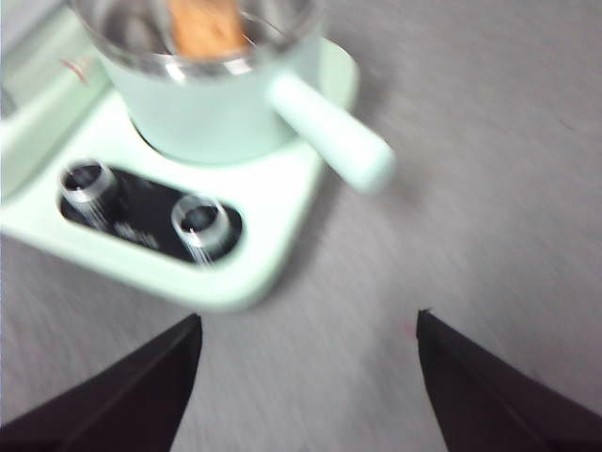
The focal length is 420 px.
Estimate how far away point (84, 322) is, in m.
0.313
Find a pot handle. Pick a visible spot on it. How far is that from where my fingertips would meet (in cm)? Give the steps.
Where the fingertips would meet: pixel (311, 326), depth ~ 12.3 cm
Pot handle: pixel (356, 153), depth ~ 23.7 cm
Ahead = object depth - fingertip depth = 23.7 - 12.3 = 11.4 cm
Right of the fingertips ~ 2.6 cm
Down from the fingertips ~ -7.0 cm
Distance = sqrt(ahead**2 + right**2 + down**2) = sqrt(11.4**2 + 2.6**2 + (-7.0)**2) = 13.6 cm
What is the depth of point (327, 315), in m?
0.315
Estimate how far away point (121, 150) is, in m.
0.324
